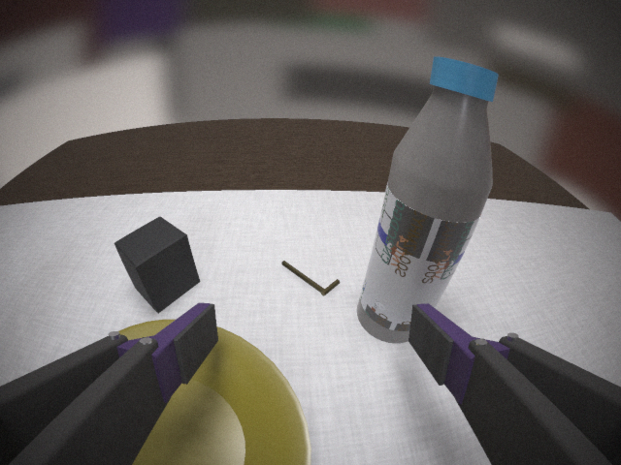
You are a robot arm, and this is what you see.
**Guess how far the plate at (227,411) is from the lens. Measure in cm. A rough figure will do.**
About 12 centimetres.

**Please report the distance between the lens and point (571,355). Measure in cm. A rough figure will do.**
Approximately 14 centimetres.

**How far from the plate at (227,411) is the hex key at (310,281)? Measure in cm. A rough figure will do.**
Looks like 11 centimetres.

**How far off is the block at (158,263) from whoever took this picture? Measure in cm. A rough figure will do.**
Somewhere near 16 centimetres.

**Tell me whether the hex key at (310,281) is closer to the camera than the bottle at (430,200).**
No

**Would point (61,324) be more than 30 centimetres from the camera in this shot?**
No

